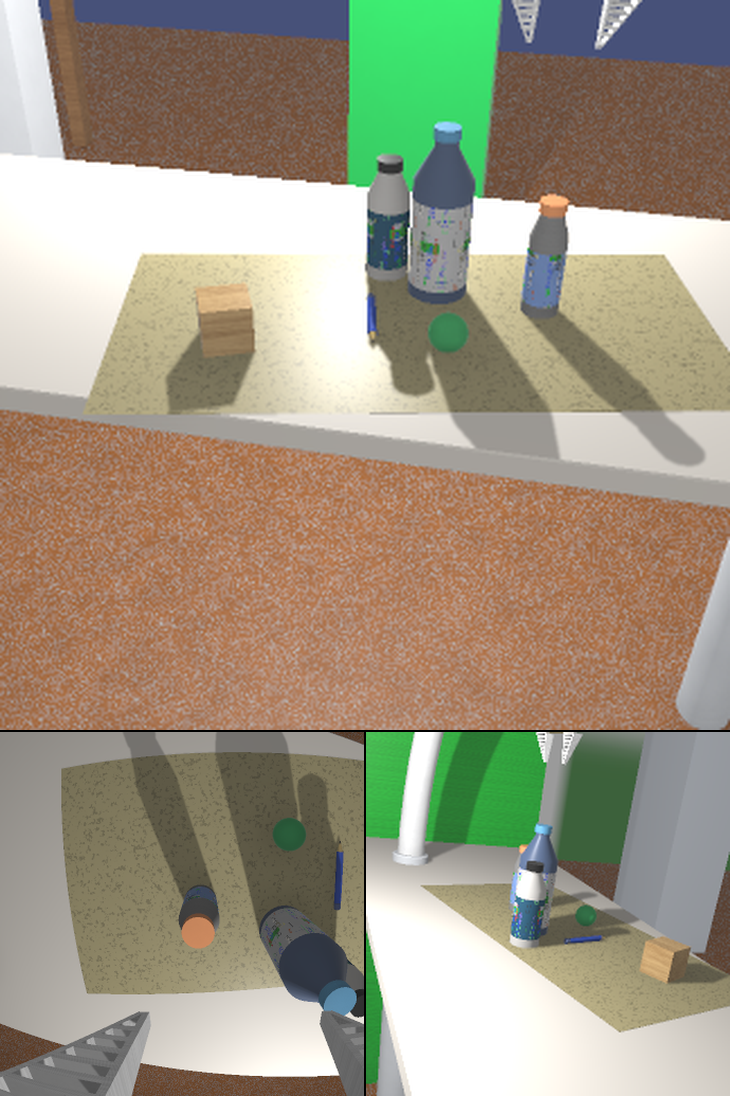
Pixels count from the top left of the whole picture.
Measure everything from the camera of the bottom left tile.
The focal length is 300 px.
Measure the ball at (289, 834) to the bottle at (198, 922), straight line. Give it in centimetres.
16.2
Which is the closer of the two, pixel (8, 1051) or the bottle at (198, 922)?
bottle at (198, 922)
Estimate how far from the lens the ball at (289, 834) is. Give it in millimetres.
328
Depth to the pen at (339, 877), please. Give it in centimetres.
36.7
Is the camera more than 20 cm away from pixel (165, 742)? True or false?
True.
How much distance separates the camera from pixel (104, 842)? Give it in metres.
0.390
